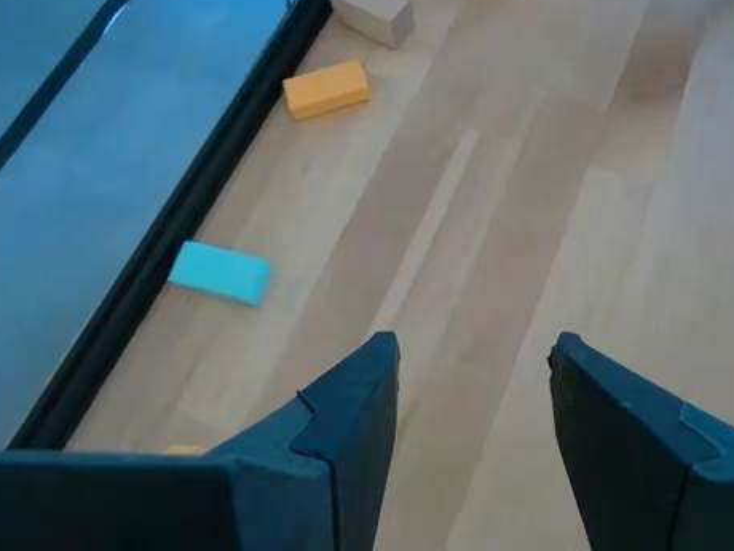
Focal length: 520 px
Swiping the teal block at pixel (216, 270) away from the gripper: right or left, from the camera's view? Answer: left
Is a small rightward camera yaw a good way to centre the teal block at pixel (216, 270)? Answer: no
